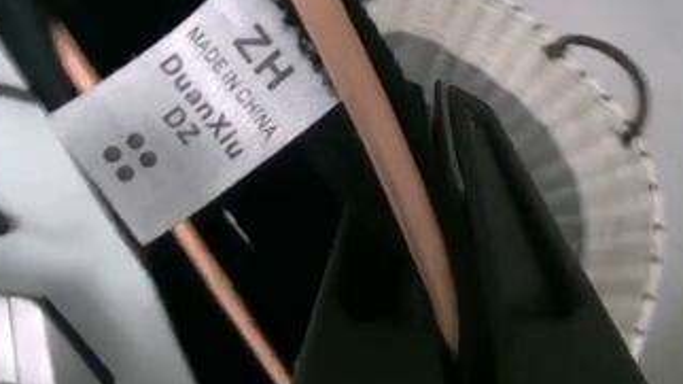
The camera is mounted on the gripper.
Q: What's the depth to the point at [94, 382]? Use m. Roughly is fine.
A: 0.78 m
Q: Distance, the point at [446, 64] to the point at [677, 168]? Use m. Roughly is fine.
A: 0.67 m
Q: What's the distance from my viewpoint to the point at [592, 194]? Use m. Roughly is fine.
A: 0.84 m
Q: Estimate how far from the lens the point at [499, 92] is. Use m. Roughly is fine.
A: 0.90 m
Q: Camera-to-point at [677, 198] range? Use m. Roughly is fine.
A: 1.31 m
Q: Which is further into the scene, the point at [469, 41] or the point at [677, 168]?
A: the point at [677, 168]
